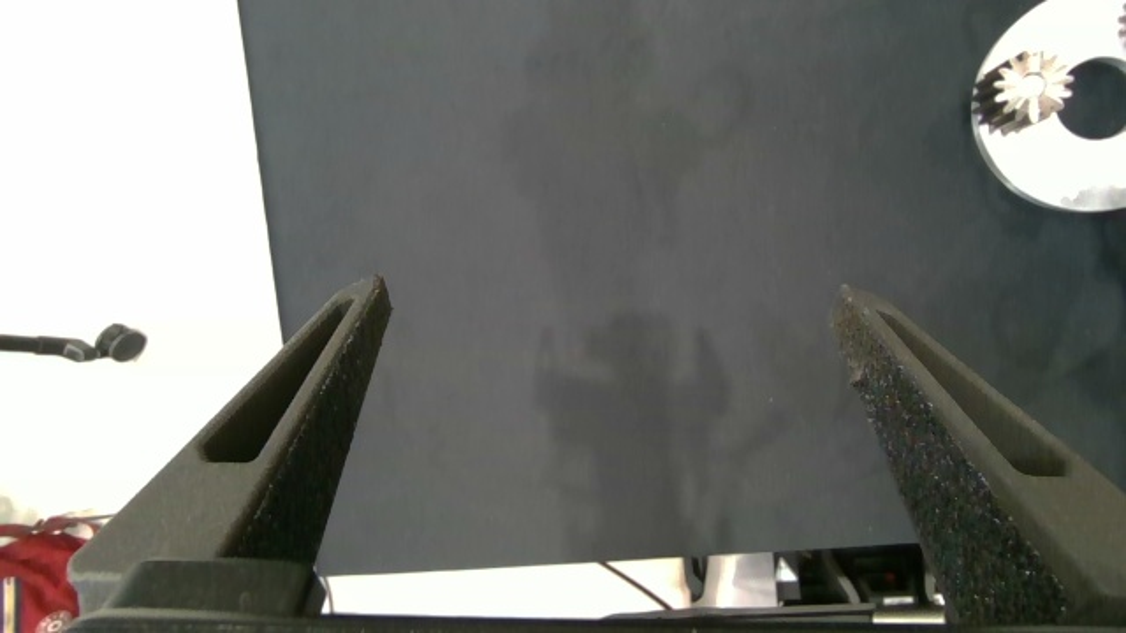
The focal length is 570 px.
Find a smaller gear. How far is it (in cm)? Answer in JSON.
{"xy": [1023, 90], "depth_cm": 35.3}
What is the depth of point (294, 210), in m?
0.436
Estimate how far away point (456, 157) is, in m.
0.420
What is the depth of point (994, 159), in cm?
37.3
